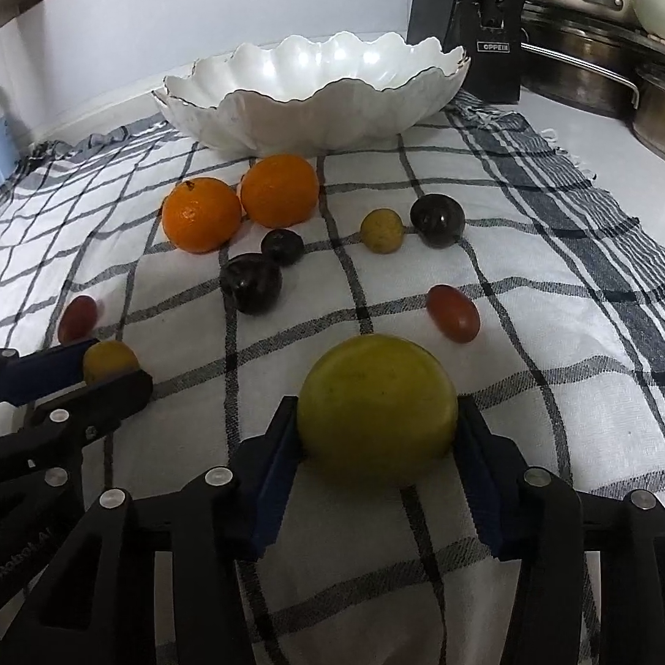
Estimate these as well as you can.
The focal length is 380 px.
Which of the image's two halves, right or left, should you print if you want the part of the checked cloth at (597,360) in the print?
right

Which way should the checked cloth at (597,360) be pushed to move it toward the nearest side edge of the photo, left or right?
right

